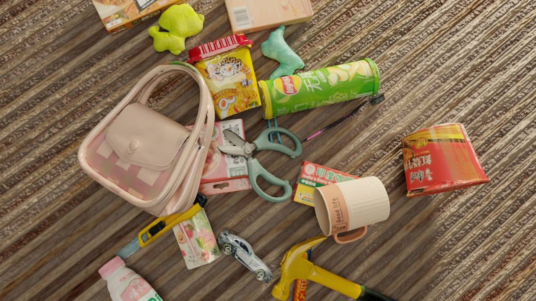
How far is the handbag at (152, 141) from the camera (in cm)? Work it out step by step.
Edge pixels: (198, 71), (105, 188)
Actual span across the view: about 23.9 cm
Span in pixels = sqrt((198 - 105)^2 + (188 - 71)^2) = 149 px
Focal length: about 380 px
Distance = focal length * actual span / span in pixels = 380 * 23.9 / 149 = 61.0 cm
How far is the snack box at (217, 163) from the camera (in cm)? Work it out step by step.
Edge pixels: (225, 120), (225, 193)
Actual span across the view: about 12.9 cm
Span in pixels = 193 - 120 = 73 px
Distance = focal length * actual span / span in pixels = 380 * 12.9 / 73 = 67.2 cm
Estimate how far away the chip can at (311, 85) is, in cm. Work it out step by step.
Edge pixels: (260, 100), (379, 74)
Actual span across the view: about 22.3 cm
Span in pixels = sqrt((379 - 260)^2 + (100 - 74)^2) = 122 px
Distance = focal length * actual span / span in pixels = 380 * 22.3 / 122 = 69.5 cm
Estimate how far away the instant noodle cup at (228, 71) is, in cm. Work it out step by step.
Edge pixels: (215, 40), (241, 111)
Actual span across the view: about 13.4 cm
Span in pixels = sqrt((241 - 215)^2 + (111 - 40)^2) = 76 px
Distance = focal length * actual span / span in pixels = 380 * 13.4 / 76 = 67.0 cm
